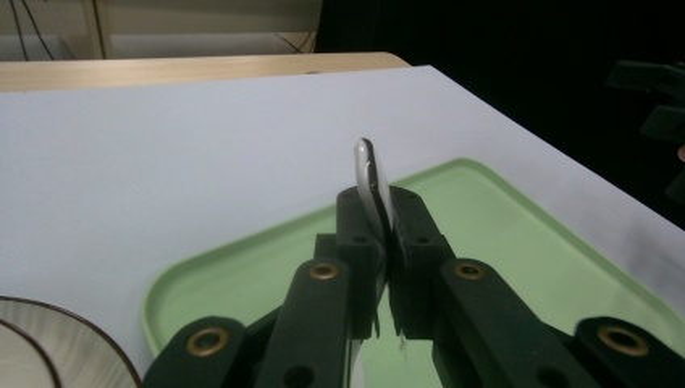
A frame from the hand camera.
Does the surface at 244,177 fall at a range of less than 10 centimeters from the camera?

no

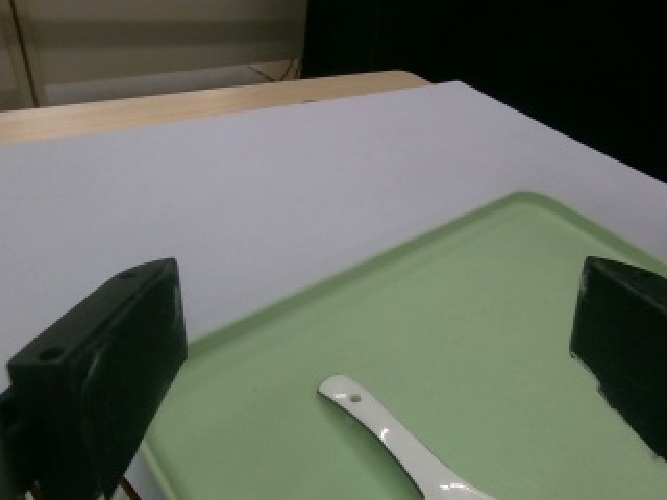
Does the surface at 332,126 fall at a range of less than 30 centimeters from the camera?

no

